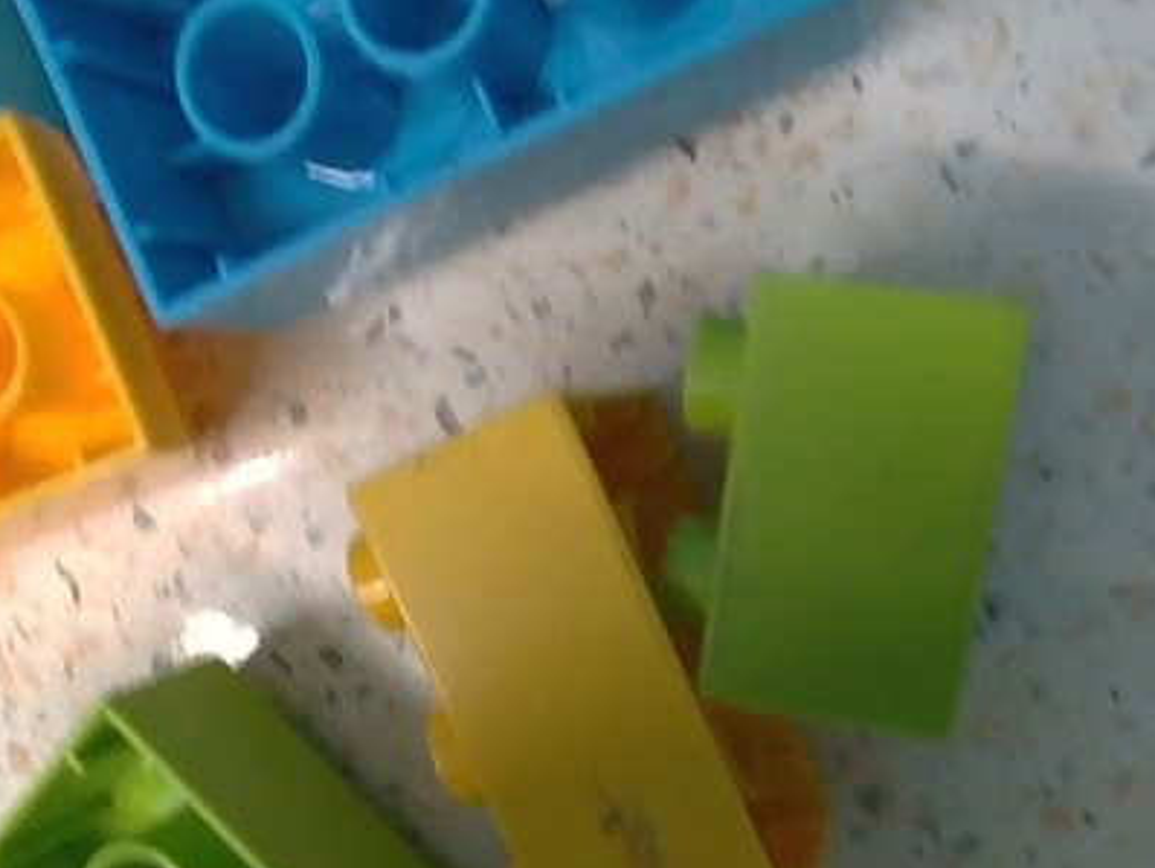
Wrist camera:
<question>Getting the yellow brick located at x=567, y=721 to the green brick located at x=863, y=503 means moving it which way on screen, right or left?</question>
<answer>right</answer>
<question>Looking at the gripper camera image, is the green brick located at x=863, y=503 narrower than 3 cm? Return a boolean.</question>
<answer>true</answer>
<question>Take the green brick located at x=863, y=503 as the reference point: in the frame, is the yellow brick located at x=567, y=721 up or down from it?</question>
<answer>down</answer>
